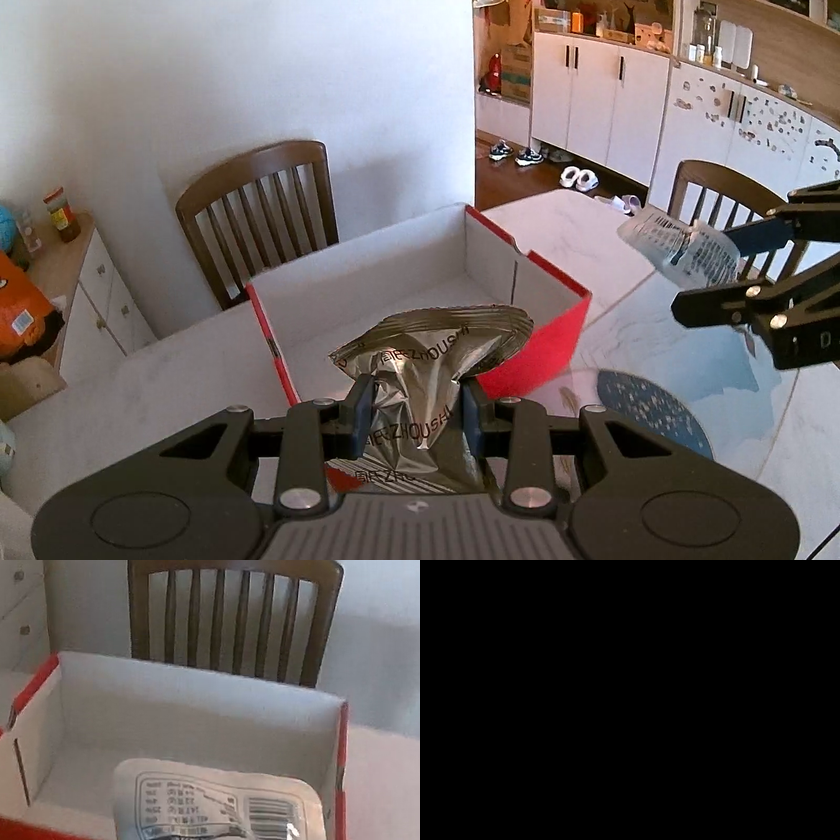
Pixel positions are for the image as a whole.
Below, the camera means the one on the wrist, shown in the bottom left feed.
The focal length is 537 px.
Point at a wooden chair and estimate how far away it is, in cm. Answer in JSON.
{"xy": [235, 602], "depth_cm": 116.0}
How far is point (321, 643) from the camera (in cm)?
117.0
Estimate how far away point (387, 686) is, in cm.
130.3
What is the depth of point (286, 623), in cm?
117.8
